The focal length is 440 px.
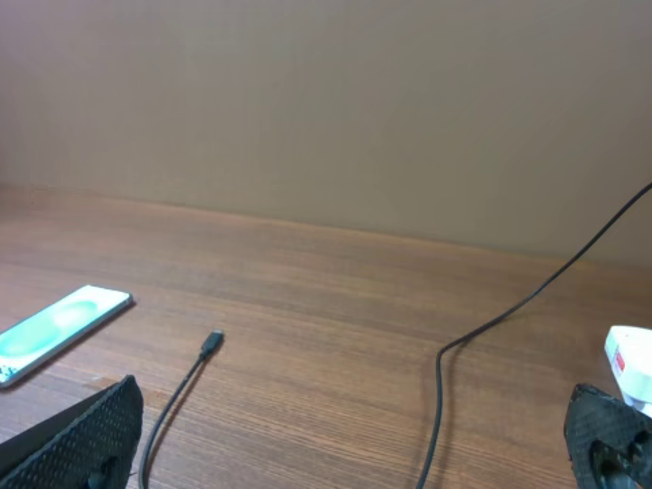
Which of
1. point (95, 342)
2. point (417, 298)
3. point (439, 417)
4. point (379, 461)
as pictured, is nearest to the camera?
point (379, 461)

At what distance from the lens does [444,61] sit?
53.1 centimetres

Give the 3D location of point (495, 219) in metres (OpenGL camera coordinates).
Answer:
(0.232, 0.034, -0.588)

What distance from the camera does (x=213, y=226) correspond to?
2.242 ft

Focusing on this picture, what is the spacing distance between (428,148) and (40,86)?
0.663 metres

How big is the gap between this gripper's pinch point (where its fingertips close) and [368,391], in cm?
27.9

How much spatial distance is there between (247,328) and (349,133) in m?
0.311

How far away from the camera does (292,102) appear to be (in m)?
0.623

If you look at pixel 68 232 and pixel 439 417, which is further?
pixel 68 232

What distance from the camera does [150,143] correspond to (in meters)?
0.740

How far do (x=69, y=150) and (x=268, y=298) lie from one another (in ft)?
1.802

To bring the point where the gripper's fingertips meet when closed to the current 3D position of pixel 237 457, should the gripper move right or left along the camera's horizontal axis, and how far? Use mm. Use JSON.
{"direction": "left", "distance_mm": 66}

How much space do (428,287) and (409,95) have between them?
248 millimetres

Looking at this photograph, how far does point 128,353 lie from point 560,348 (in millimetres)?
401

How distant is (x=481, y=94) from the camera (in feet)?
1.745

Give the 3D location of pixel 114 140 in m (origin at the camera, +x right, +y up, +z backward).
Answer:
(-0.354, 0.175, -0.763)

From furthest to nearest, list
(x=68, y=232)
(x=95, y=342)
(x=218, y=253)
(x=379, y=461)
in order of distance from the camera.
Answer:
(x=68, y=232)
(x=218, y=253)
(x=95, y=342)
(x=379, y=461)

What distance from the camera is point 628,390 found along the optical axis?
31.1 centimetres

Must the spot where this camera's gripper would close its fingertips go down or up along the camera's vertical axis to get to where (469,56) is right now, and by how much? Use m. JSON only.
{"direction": "up", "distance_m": 0.262}

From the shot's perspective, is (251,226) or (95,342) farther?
(251,226)

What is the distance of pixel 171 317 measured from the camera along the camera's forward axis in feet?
1.520

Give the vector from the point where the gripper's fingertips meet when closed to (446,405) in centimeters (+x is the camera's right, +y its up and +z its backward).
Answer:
(9.0, -9.3, -24.8)

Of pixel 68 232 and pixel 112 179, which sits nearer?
pixel 68 232

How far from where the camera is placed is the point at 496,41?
0.503 meters

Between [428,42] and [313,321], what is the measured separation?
0.362 metres

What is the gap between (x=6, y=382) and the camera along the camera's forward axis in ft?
1.219

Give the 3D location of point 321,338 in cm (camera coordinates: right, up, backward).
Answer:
(-0.4, -9.1, -42.5)
